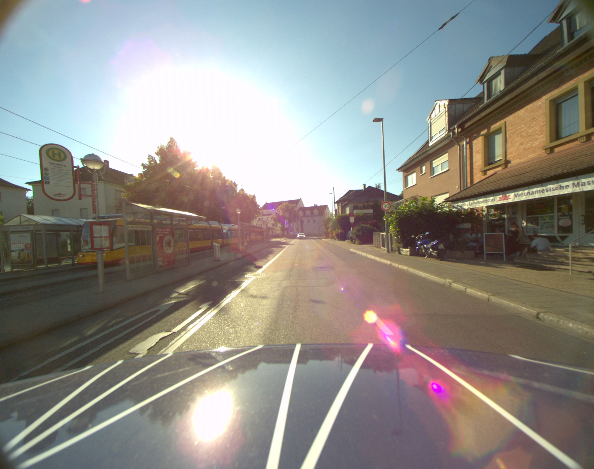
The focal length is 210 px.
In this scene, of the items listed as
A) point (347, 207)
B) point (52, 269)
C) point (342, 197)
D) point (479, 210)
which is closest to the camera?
point (479, 210)

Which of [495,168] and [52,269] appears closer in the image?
[495,168]

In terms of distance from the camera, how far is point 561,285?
5.51 meters

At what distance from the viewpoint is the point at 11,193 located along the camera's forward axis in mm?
34907

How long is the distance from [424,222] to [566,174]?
20.1ft

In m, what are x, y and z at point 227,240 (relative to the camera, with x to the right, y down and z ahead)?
(-9.61, 0.91, 29.59)

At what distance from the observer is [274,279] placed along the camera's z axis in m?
7.93

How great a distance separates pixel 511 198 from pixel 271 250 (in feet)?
57.8

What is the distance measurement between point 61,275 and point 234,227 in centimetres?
2201

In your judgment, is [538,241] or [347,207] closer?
[538,241]

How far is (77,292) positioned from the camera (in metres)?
7.13

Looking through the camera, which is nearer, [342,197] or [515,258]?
[515,258]

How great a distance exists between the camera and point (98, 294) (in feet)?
18.7

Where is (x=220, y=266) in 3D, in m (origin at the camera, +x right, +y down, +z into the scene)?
(-4.11, 1.74, 11.42)

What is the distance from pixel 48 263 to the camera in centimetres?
1436

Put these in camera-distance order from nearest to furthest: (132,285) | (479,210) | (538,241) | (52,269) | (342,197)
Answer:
(132,285) → (538,241) → (479,210) → (52,269) → (342,197)

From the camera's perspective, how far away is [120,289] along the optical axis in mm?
6805

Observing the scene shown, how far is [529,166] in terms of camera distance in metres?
9.30

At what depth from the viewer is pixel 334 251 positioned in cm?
1897

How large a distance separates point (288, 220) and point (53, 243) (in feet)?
192

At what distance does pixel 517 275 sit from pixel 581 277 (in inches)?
50.2

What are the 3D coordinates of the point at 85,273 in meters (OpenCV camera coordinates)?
(-11.34, 2.10, 11.46)

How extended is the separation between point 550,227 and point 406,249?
5747 millimetres
